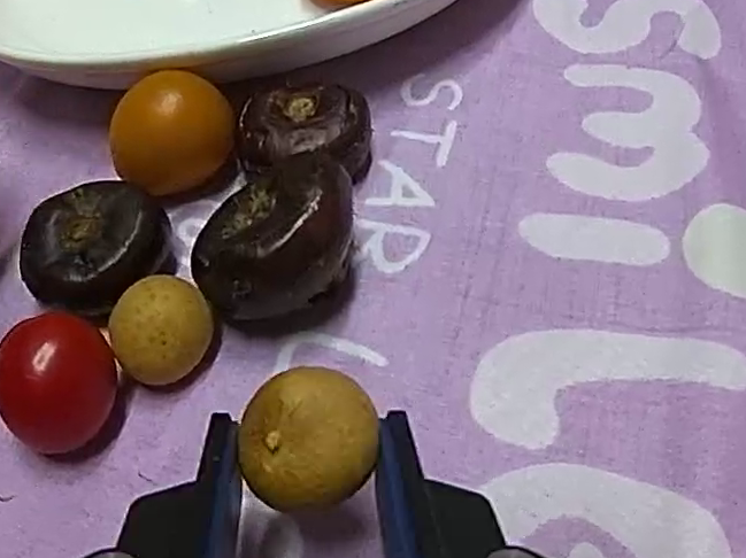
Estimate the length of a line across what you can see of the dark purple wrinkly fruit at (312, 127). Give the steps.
True size ≈ 3.8 cm
Edges: (239, 119), (372, 135)
Size in pixels = √((372 - 239)² + (135 - 119)²) = 134 px
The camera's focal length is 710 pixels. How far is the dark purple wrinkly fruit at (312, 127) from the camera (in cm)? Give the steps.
Depth = focal length · true size / size in pixels = 710 · 3.8 / 134 = 20.1 cm
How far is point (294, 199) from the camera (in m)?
0.161
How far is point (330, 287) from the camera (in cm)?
18.0
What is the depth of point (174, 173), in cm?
19.5
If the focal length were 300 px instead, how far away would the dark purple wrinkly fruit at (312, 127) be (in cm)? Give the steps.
Depth = focal length · true size / size in pixels = 300 · 3.8 / 134 = 8.5 cm
